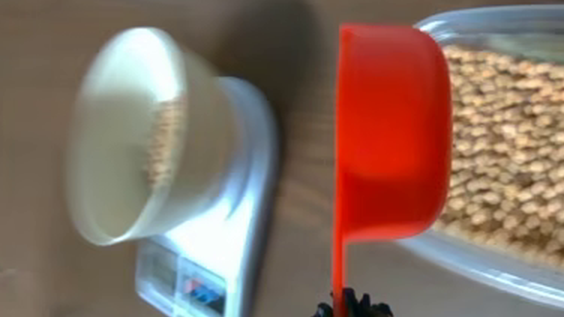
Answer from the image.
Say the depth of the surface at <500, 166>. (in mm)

222

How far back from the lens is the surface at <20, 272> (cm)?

81

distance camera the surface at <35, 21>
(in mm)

941

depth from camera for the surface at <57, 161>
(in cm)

76

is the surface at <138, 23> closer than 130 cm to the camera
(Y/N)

Y.

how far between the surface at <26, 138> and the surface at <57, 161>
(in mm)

163

